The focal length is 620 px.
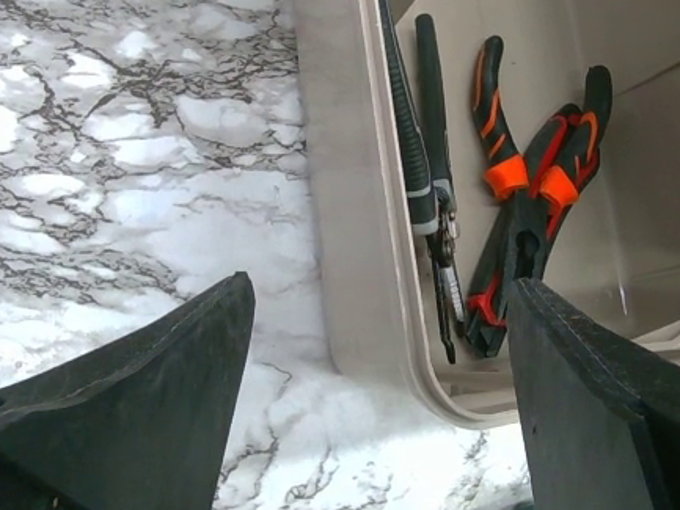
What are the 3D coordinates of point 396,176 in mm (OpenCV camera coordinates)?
(17, -23, 180)

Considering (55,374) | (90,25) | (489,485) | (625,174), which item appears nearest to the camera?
(55,374)

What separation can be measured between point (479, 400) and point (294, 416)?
0.340ft

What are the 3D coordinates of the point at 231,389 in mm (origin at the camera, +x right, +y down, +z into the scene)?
(-23, 29, 137)

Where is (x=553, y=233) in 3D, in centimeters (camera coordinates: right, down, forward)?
(11.1, -1.1, 30.9)

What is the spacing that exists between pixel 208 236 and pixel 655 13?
26.5 cm

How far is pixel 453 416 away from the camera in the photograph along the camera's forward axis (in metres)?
0.174

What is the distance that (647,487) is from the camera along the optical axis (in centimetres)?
6.4

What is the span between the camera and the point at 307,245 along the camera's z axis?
0.933 ft

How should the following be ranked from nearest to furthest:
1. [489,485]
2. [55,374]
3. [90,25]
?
1. [55,374]
2. [90,25]
3. [489,485]

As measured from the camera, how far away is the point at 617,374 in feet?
0.275

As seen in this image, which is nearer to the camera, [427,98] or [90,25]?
[90,25]

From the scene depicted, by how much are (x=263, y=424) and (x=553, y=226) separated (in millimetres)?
170

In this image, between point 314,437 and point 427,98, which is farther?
point 427,98

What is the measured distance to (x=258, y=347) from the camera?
26.8 centimetres

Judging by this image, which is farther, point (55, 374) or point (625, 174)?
point (625, 174)

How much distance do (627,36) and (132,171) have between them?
0.276 meters

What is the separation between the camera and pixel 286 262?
0.916 feet

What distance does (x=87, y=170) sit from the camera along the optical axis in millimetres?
257

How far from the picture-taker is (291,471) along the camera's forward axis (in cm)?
26.3

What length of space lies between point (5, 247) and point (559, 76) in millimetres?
300

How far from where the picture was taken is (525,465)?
304 mm

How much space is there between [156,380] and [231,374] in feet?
0.133
